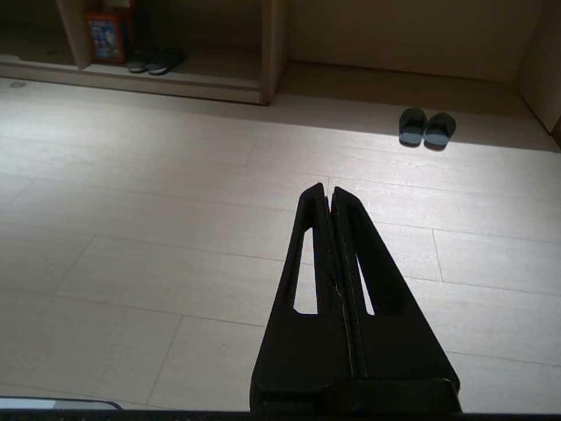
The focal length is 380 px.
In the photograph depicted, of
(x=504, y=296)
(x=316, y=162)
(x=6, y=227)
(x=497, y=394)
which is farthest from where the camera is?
(x=316, y=162)

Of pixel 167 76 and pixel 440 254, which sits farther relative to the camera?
pixel 167 76

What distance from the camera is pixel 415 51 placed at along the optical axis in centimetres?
184.3

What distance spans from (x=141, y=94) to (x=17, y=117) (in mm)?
458

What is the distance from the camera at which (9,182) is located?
3.864ft

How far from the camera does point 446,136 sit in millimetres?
1431

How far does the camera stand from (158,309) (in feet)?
2.82

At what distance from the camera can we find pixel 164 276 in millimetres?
930

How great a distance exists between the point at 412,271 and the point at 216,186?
2.091 feet

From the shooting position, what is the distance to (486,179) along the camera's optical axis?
1260 millimetres

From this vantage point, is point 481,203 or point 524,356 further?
point 481,203

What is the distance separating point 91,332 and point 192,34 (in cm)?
162.8

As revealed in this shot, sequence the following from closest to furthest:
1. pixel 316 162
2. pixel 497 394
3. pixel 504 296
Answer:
pixel 497 394 → pixel 504 296 → pixel 316 162

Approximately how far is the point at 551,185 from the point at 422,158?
44.4 cm

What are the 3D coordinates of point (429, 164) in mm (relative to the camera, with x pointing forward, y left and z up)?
(1312, -532, 164)

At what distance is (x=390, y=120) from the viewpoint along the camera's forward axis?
1.54 m

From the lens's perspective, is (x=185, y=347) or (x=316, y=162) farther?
(x=316, y=162)

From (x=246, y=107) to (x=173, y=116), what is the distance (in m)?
0.30

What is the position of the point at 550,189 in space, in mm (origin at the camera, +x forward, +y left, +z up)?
(1223, -918, 73)

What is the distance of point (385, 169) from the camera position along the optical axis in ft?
4.23

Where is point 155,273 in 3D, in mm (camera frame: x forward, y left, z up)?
(935, 305, -154)

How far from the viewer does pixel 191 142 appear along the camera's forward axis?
1381mm

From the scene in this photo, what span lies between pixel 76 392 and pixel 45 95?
134.8 cm
